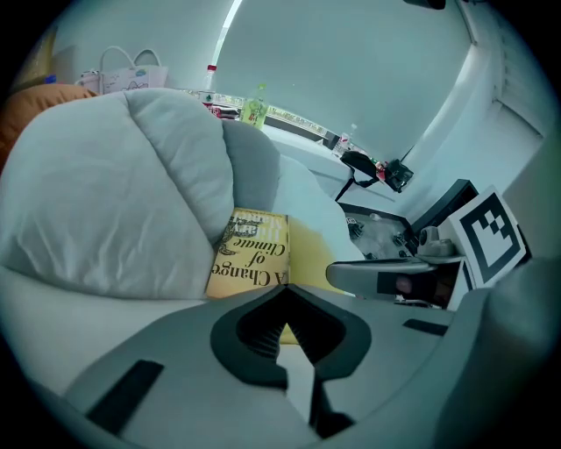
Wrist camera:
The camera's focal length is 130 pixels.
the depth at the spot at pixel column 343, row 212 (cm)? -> Close to 57.3 cm.
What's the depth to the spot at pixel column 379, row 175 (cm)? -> Depth: 97.5 cm.
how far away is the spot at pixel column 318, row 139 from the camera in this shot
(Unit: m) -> Estimated at 0.844 m.
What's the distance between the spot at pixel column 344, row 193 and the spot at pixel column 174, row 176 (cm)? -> roughly 94.3 cm
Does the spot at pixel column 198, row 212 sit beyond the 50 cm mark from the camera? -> No
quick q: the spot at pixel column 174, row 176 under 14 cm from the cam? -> No
